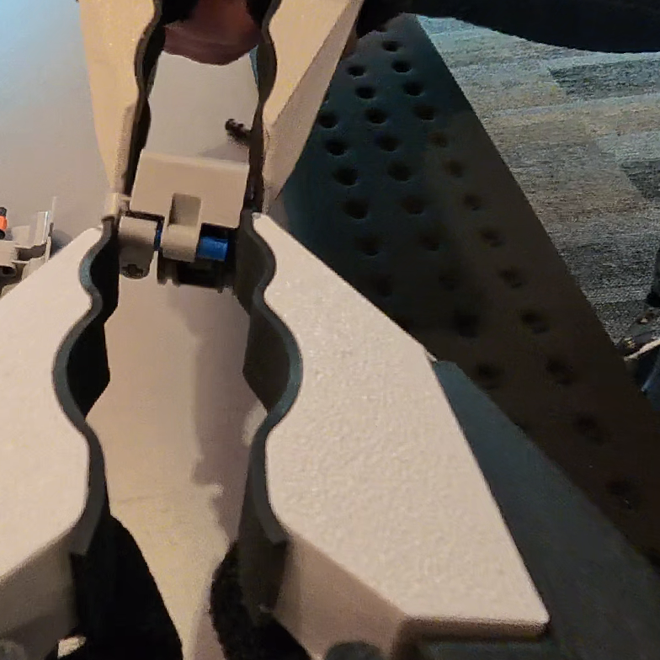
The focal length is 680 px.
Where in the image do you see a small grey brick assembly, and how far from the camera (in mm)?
(183, 188), 141 mm

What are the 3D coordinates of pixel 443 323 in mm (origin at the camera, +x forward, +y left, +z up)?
(257, -36, 4)

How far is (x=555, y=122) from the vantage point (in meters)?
2.219

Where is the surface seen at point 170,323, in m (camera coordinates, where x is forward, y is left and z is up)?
(0.274, 0.068, 0.004)

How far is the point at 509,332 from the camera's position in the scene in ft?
0.843

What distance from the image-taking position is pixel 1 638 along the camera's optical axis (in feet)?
0.203

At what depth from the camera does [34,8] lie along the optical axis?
1.438 ft

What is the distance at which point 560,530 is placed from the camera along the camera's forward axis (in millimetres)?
79

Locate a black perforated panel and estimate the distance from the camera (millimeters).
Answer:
(467, 231), 288 millimeters

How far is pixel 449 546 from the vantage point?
7.5cm

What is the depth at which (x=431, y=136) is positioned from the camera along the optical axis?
327mm

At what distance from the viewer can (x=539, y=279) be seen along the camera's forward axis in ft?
0.899
